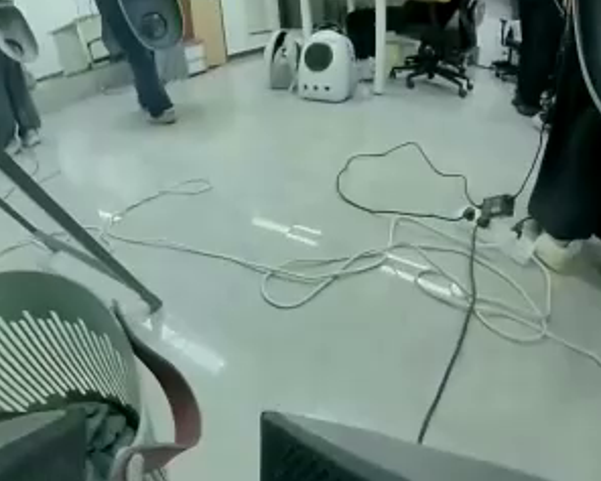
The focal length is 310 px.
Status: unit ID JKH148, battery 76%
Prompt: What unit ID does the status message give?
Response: JKH148

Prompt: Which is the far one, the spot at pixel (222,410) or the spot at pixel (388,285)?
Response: spot at pixel (388,285)

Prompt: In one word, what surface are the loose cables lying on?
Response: Floor

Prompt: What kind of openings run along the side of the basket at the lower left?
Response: Long, narrow slits

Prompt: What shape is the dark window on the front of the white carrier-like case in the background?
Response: Round

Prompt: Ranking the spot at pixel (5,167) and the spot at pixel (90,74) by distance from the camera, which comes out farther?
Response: spot at pixel (90,74)

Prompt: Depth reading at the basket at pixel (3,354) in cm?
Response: 24.0

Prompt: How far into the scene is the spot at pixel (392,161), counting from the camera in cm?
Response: 118.7

